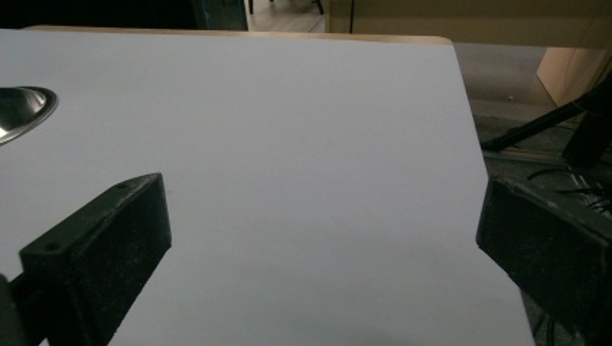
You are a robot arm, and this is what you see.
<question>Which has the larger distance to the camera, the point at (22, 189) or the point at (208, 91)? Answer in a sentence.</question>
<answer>The point at (208, 91) is further.</answer>
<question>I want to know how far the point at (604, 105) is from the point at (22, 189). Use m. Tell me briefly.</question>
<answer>About 1.397 metres, straight-line.</answer>
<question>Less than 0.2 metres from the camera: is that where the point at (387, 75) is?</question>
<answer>no</answer>
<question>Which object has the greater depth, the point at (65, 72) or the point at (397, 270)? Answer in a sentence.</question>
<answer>The point at (65, 72) is more distant.</answer>
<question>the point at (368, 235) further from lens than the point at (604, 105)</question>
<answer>no</answer>
